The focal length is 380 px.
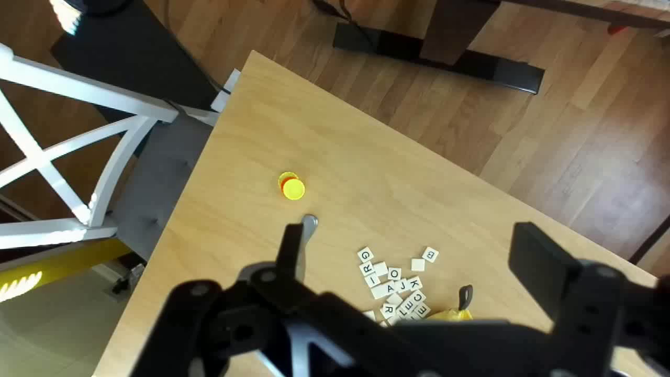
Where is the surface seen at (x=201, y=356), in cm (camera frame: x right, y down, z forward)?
(-3.3, 4.0, 9.2)

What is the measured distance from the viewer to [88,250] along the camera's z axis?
856 mm

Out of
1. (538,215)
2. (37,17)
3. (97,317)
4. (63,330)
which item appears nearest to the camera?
(538,215)

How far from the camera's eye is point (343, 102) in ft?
1.891

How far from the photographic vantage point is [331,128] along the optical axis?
1.911 feet

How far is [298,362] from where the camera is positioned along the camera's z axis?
0.318ft

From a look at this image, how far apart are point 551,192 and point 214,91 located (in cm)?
120.4

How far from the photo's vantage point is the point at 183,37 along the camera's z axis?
60.61 inches

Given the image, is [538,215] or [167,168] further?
[167,168]

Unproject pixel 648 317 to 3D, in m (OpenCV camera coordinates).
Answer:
(0.090, 0.037, 0.111)

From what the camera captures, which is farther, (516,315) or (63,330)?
(63,330)

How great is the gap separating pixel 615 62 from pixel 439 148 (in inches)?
25.33

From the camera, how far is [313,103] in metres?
0.583

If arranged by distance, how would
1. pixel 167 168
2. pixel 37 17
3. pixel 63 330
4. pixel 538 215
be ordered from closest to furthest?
1. pixel 538 215
2. pixel 167 168
3. pixel 63 330
4. pixel 37 17

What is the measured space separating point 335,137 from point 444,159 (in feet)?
0.538

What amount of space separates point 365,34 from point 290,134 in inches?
36.76

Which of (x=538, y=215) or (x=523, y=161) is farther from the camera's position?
(x=523, y=161)

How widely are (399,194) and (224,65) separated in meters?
1.196

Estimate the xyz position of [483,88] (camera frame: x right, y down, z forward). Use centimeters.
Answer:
(52.5, -36.5, 137.9)

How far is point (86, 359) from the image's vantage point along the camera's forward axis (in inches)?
43.94

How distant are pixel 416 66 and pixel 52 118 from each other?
1.583m

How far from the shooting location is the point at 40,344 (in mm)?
1055

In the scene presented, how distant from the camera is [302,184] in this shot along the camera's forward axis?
22.73 inches
